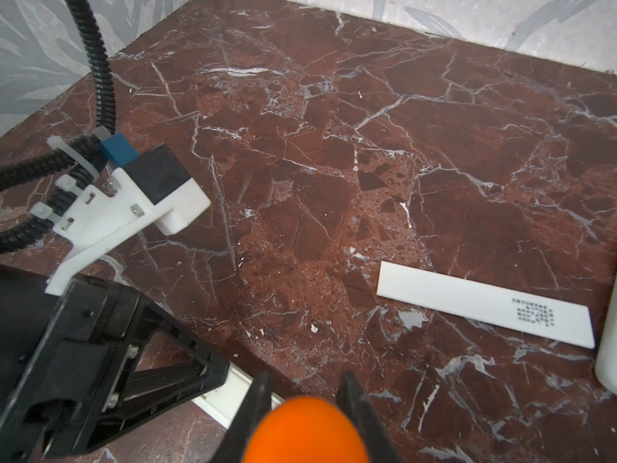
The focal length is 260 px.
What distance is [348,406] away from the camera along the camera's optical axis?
7.3cm

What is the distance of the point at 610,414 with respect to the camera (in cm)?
17.6

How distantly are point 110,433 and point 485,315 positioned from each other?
24.4 cm

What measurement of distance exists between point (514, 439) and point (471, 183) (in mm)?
196

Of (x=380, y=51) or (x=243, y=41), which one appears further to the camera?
(x=243, y=41)

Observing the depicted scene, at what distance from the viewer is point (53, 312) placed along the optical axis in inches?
4.21

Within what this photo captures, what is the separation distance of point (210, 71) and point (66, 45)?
272 millimetres

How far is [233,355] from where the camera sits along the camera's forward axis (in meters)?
0.203

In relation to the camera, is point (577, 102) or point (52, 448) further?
point (577, 102)

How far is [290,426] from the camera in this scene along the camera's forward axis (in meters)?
0.061

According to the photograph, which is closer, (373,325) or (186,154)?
(373,325)

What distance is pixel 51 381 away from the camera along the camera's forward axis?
9.8 centimetres

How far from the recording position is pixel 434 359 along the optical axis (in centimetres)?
19.5

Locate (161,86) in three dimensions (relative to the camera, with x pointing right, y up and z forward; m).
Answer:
(-0.212, 0.195, 0.369)

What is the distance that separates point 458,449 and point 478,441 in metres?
0.015

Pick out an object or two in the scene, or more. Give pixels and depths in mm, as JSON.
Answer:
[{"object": "orange-handled screwdriver", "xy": [304, 433], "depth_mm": 60}, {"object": "white battery cover", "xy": [482, 305], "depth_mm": 205}]

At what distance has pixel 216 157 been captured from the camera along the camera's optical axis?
0.983 feet

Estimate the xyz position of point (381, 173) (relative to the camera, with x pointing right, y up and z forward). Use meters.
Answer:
(0.076, 0.056, 0.275)
